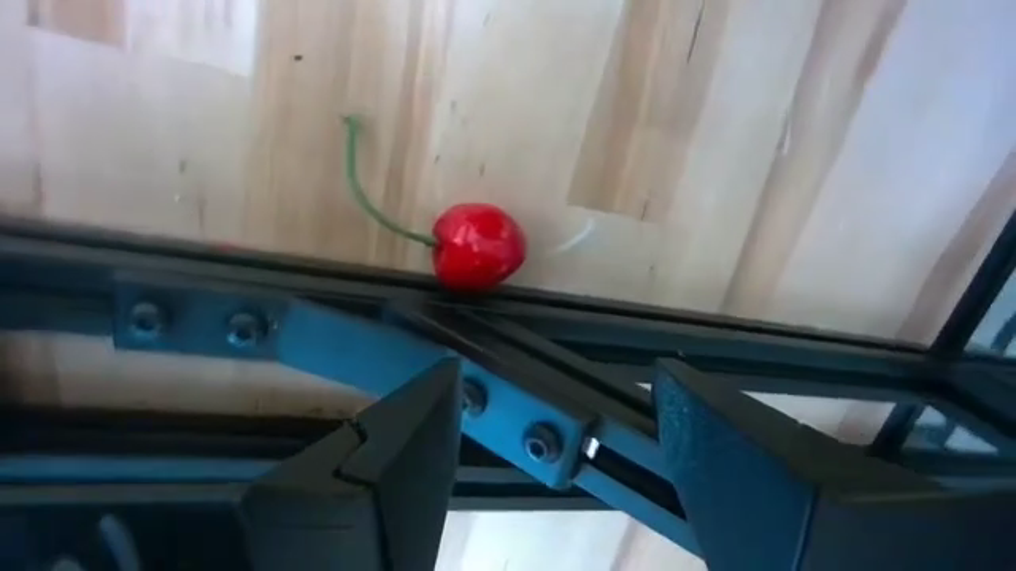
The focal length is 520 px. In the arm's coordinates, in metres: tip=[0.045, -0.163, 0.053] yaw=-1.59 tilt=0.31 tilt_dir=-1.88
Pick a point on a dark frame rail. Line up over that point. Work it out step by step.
Dark frame rail: at (318, 324)
Spot straight below the gripper: (489, 275)
Offset right in the image ≈ -0.052 m
Offset up in the image ≈ -0.007 m
Image right, in the arm's axes = (cos(yaw), sin(yaw)) = (cos(-1.59), sin(-1.59)) = (-0.019, -1.000)
Image up, in the arm's axes = (-sin(yaw), cos(yaw)) = (1.000, -0.019)
Move = offset right × image right + offset up × image up = -0.052 × (-0.019, -1.000) + (-0.007) × (1.000, -0.019) = (-0.006, 0.052) m
Target = tip + move = (0.045, -0.163) + (-0.006, 0.052) = (0.039, -0.111) m
Length of the move = √((-0.006)² + 0.052²) = 0.052 m
Lined up to begin with (within 0.02 m)? 0.052 ≥ 0.02, so no
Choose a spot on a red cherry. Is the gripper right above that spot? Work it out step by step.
Red cherry: at (478, 246)
Spot straight below the gripper: (489, 275)
Offset right in the image ≈ -0.002 m
Offset up in the image ≈ 0.010 m
Image right, in the arm's axes = (cos(yaw), sin(yaw)) = (cos(-1.59), sin(-1.59)) = (-0.019, -1.000)
Image up, in the arm's axes = (-sin(yaw), cos(yaw)) = (1.000, -0.019)
Move = offset right × image right + offset up × image up = -0.002 × (-0.019, -1.000) + 0.010 × (1.000, -0.019) = (0.010, 0.002) m
Target = tip + move = (0.045, -0.163) + (0.010, 0.002) = (0.055, -0.161) m
Length of the move = √(0.010² + 0.002²) = 0.010 m
Lined up (within 0.02 m)? 0.010 < 0.02, so yes
